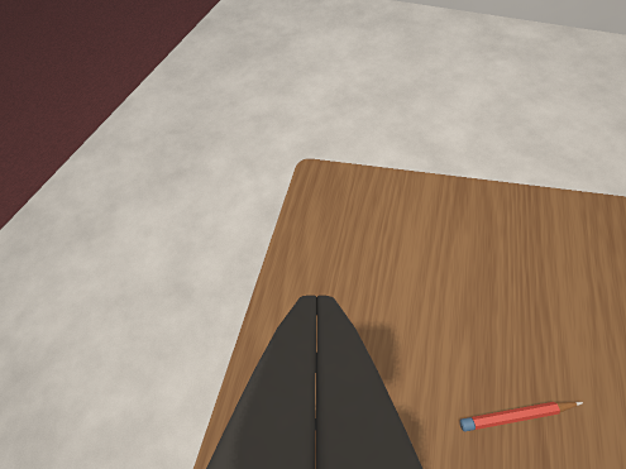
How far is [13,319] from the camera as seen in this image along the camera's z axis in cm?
40.2

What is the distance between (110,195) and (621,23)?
717 mm

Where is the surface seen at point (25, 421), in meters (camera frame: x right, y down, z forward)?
(-0.262, 0.171, 0.348)

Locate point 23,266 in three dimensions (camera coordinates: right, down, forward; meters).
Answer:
(-0.329, 0.036, 0.435)

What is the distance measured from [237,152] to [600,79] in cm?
47.9

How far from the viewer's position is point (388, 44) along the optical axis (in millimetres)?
568

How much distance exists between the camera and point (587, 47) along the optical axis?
0.520 metres

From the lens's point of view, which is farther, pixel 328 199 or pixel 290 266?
pixel 328 199

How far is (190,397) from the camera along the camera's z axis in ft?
1.125

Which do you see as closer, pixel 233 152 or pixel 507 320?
pixel 507 320

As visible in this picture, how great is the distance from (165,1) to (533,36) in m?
2.221

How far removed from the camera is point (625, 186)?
40.5cm

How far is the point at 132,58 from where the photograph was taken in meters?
1.905

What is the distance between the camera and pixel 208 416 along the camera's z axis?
33.3 cm

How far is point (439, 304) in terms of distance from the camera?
361 millimetres

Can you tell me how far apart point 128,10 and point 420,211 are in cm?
240.8

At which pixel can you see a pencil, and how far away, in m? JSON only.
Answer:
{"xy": [515, 415], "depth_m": 0.301}

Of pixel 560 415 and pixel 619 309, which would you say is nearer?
pixel 560 415
